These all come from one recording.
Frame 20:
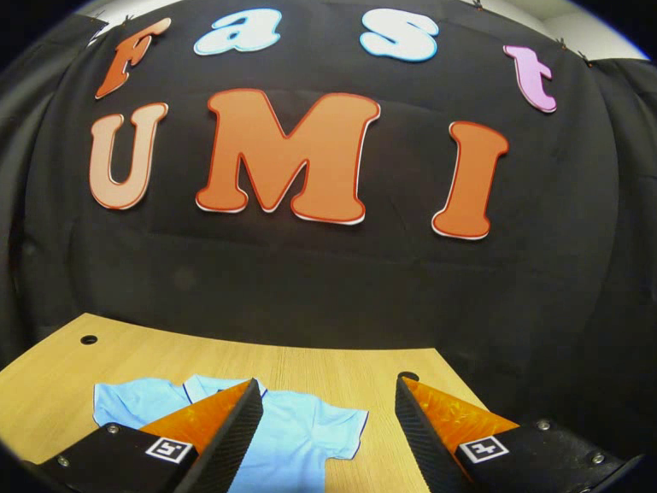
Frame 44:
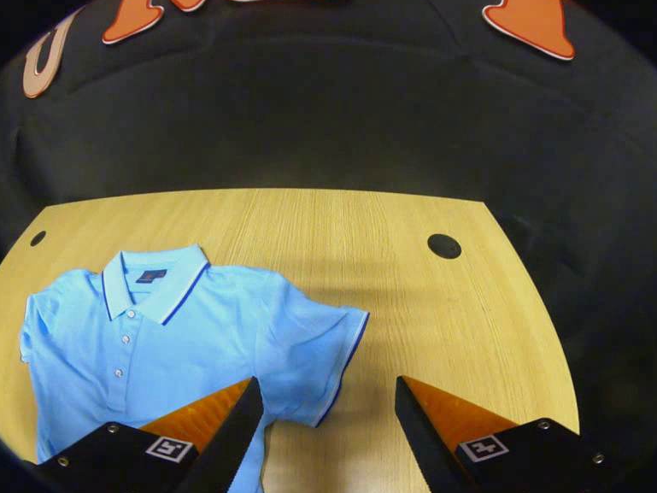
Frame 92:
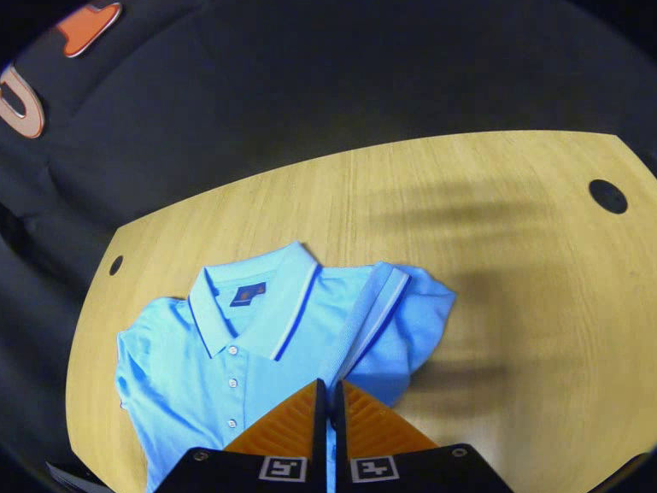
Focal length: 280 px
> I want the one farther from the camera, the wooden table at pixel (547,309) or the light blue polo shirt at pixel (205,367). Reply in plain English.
Farther: the light blue polo shirt
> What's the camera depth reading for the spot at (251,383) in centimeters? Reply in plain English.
20.2 centimetres from the camera.
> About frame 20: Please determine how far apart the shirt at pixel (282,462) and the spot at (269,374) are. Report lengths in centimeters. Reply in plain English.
Around 25.8 centimetres.
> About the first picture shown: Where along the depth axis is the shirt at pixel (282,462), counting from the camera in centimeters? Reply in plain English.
26.0 centimetres from the camera.
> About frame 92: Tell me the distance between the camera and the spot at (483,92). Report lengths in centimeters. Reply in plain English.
The spot at (483,92) sits about 22.3 centimetres away.
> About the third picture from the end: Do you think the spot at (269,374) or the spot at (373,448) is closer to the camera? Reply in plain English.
Should be the spot at (373,448).
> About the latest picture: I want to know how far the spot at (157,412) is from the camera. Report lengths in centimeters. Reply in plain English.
It's 20.0 centimetres away.
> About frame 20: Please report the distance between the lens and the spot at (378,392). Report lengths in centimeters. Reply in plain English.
The depth is 47.2 centimetres.
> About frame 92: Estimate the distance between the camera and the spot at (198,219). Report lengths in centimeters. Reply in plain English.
Its depth is about 39.5 centimetres.
